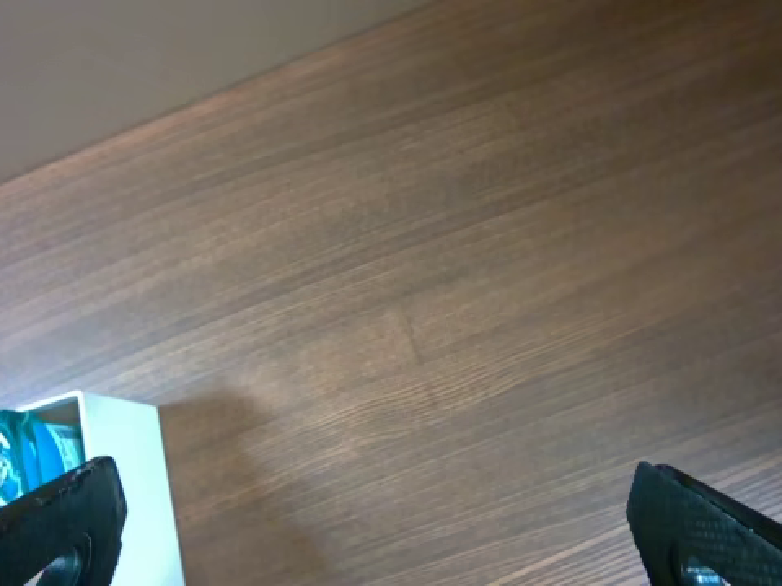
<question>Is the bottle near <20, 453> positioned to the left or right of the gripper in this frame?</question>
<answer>left</answer>
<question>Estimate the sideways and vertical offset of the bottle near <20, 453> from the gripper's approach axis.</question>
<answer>left 220 mm / down 145 mm</answer>
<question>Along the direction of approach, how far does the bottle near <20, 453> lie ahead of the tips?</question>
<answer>169 mm</answer>
